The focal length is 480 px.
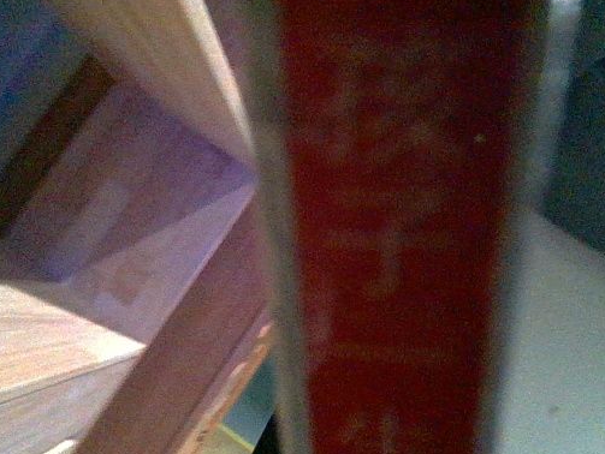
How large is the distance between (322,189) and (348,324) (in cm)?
1.7

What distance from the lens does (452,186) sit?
5.4 centimetres

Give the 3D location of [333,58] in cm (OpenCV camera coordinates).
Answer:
(0.3, -1.9, 5.4)

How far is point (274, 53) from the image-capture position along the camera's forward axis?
0.185 feet

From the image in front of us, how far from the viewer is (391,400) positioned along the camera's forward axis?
2.30 inches

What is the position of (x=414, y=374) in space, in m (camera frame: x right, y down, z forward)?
(0.014, 0.018, 0.058)

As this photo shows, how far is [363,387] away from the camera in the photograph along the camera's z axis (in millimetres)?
59

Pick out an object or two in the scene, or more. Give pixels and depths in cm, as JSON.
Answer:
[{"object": "red block", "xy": [395, 262], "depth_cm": 5.7}]

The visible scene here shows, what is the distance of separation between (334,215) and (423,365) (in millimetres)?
21

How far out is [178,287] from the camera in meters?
0.721

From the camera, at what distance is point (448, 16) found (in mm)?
52

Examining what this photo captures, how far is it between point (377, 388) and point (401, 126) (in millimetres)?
32

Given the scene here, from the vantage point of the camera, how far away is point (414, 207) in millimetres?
55

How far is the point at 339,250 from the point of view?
0.190ft

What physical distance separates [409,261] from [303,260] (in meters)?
0.013
